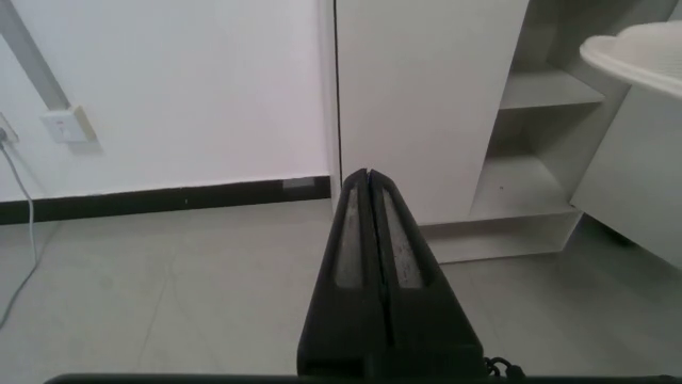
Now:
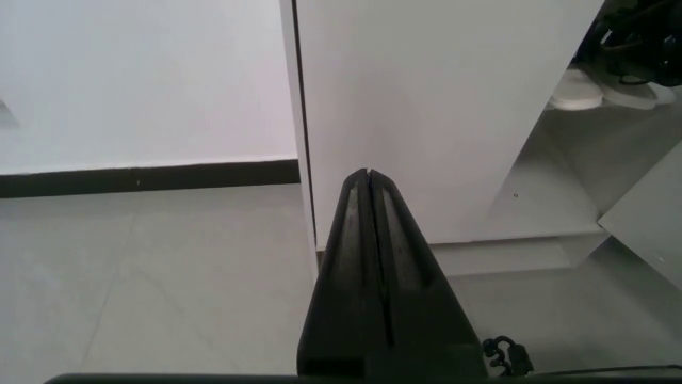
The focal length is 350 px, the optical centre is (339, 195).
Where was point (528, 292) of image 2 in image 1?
[522, 271]
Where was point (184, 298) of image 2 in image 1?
[231, 288]
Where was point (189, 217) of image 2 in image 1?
[230, 227]
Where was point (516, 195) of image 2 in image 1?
[500, 186]
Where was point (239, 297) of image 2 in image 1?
[278, 285]
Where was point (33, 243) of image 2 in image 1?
[99, 253]
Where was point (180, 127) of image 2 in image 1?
[227, 150]
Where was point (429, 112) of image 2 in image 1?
[427, 104]
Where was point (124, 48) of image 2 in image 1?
[193, 88]
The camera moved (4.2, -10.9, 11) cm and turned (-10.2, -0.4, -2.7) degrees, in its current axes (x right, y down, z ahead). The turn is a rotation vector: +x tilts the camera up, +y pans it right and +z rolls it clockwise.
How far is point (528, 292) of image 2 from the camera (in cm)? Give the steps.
Match in image 1: (522, 271)
Lens distortion: small
Corrected for the turn = (522, 271) rotated by (10.2, 0.4, 2.7) degrees = (518, 216)
Disparity in y = 216 − 292 = -76 px
Pixels from centre = 216 − 195 = 21 px
Depth = (focal length × move down − pixels from centre × move ahead) ÷ disparity = (350 × (-10.9) − 21 × 11) ÷ (-76) = (-3815 − 231) ÷ (-76) = -4046 ÷ (-76) = 53.2 cm
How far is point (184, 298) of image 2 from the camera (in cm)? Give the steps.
Match in image 1: (231, 288)
Lens distortion: small
Corrected for the turn = (231, 288) rotated by (10.2, 0.4, 2.7) degrees = (234, 219)
Disparity in y = 219 − 298 = -79 px
Pixels from centre = 219 − 195 = 24 px
Depth = (focal length × move down − pixels from centre × move ahead) ÷ disparity = (350 × (-10.9) − 24 × 11) ÷ (-79) = (-3815 − 264) ÷ (-79) = -4079 ÷ (-79) = 51.6 cm
